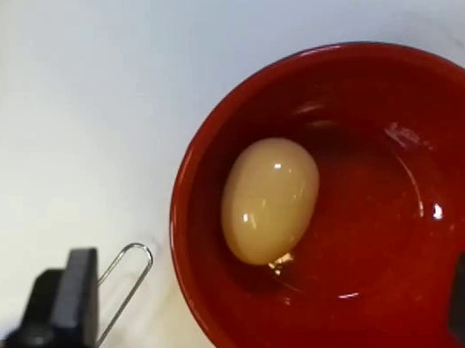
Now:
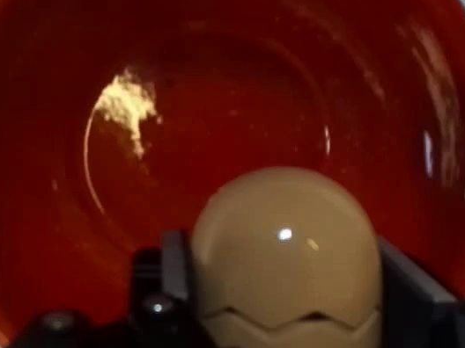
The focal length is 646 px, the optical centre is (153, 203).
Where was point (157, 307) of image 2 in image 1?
on the gripper
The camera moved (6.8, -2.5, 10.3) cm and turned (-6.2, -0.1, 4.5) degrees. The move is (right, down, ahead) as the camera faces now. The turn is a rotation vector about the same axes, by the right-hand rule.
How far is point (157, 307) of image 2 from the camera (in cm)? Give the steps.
Match in image 1: it moves with the camera, so can't triangulate
Estimated depth ≈ 12.5 cm
